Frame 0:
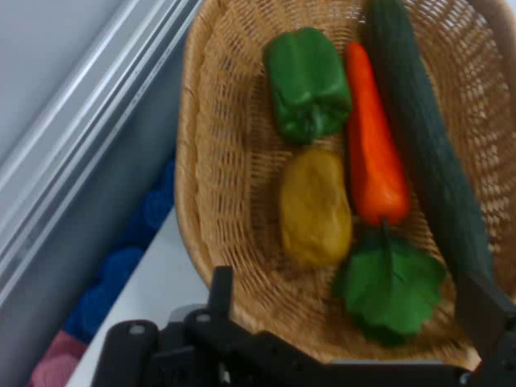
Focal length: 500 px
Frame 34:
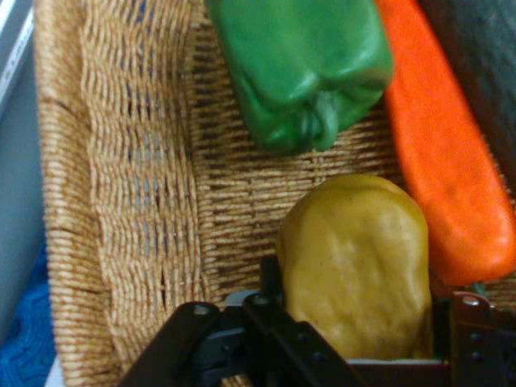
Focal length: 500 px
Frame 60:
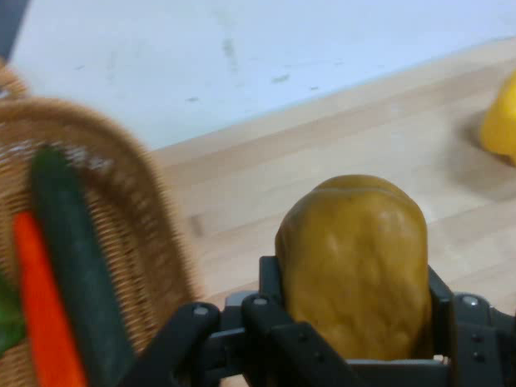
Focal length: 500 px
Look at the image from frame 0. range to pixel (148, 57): 59.0 cm.
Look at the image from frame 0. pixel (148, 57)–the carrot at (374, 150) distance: 31.8 cm.
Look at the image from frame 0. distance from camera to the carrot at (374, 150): 39.5 cm.
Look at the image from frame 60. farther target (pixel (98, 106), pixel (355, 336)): Pixel (98, 106).
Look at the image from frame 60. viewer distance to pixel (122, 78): 46.9 cm.
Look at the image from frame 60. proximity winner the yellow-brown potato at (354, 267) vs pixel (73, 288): The yellow-brown potato at (354, 267).
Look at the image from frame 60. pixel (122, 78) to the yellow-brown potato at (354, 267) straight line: 37.9 cm.
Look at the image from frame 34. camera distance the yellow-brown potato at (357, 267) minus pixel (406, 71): -6.7 cm.
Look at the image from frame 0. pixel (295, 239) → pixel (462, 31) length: 23.7 cm.
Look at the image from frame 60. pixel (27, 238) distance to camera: 38.7 cm.
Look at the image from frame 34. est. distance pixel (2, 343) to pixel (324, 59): 44.3 cm.
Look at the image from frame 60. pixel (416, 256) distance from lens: 14.8 cm.
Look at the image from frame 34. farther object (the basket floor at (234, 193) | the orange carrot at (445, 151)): The basket floor.
